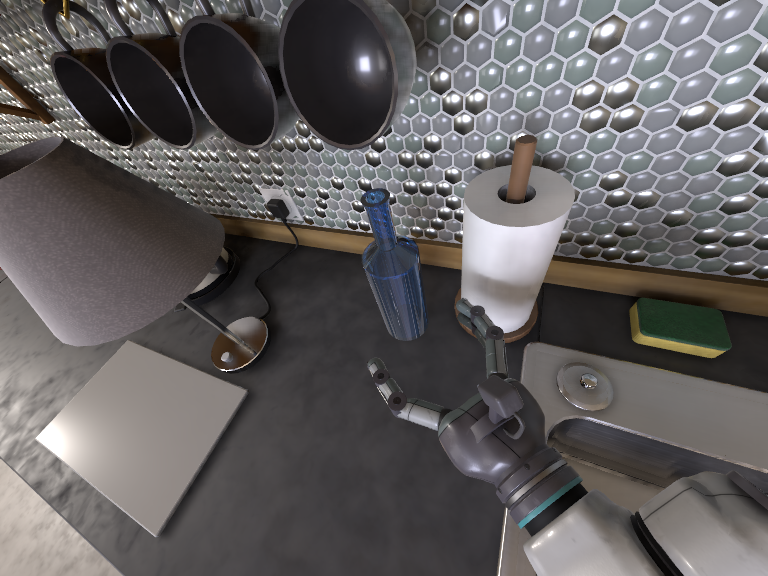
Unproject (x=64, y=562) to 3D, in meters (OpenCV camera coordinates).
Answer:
(-1.320, 1.134, 1.177)

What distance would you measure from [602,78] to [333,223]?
1.559 feet

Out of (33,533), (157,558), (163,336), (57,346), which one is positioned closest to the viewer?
(157,558)

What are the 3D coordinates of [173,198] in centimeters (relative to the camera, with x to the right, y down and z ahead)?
(-26.5, -11.3, 35.9)

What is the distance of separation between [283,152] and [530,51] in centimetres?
40.1

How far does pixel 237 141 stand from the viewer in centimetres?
27.4

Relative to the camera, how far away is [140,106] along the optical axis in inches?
11.96

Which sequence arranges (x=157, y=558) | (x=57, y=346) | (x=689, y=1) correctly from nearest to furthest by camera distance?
(x=689, y=1), (x=157, y=558), (x=57, y=346)

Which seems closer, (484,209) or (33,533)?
(484,209)

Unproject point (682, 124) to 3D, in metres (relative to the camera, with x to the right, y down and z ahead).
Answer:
(0.304, -0.167, 0.290)

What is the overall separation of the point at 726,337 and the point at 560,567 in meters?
0.414

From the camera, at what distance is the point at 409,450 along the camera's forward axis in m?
0.399

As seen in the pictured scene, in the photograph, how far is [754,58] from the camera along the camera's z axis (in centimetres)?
24.3

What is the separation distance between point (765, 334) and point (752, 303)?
0.149ft

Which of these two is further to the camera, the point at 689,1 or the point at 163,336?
the point at 163,336

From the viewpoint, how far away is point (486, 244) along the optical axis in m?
0.326

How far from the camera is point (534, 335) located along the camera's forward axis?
46.3 centimetres

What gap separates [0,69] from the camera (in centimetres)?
60.9

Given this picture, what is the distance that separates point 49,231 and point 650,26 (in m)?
0.566

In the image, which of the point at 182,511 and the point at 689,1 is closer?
the point at 689,1

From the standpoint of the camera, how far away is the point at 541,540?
187mm

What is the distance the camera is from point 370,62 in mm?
250

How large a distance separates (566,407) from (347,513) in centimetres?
32.5
